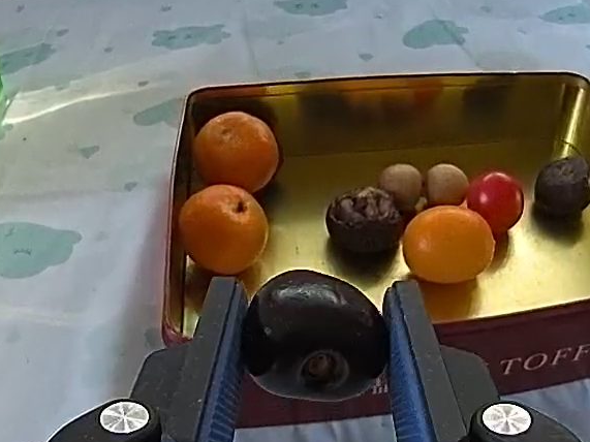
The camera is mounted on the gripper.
For a person facing the camera, which one is on their left, the wrinkled dark fruit at (363, 222) or the red tomato at (495, 194)?
Answer: the red tomato
Which way in the image would the glossy dark round fruit at (311, 338) need to slide to cover the red tomato at (495, 194), right or left?
Answer: right
